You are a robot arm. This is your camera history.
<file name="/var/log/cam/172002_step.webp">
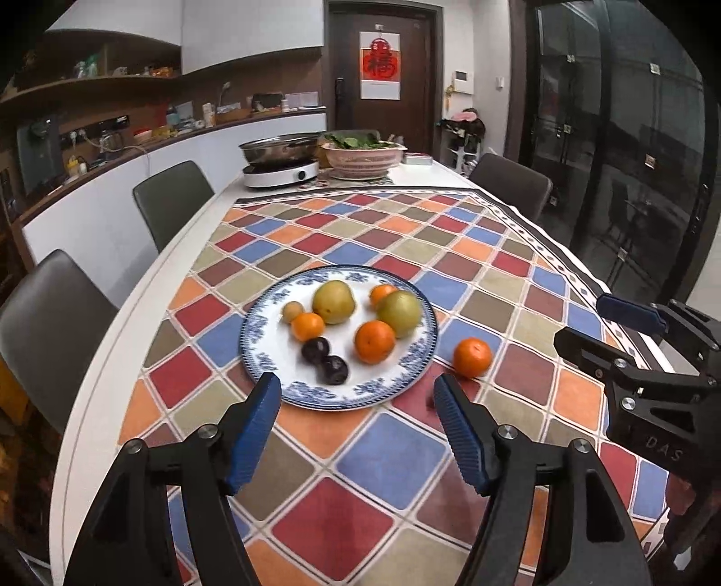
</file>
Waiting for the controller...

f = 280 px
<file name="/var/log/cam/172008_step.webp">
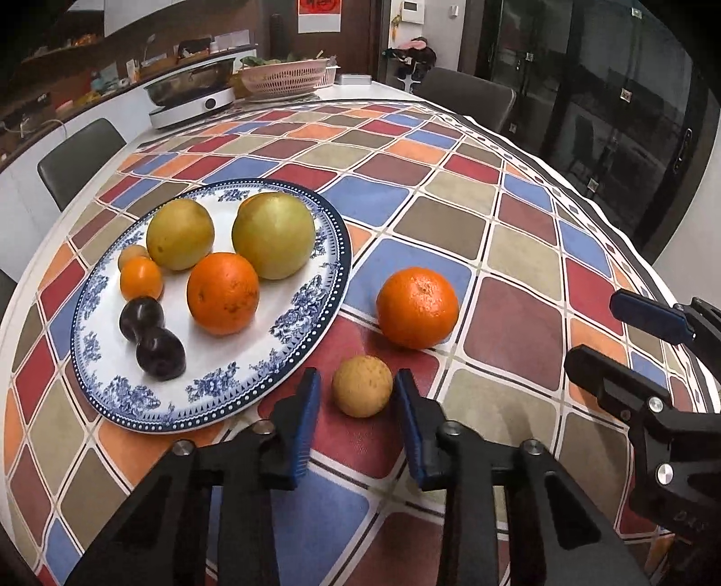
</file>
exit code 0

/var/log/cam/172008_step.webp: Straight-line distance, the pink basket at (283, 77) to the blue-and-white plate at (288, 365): 67.7 cm.
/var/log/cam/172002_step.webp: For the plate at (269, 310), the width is 21.6 cm.
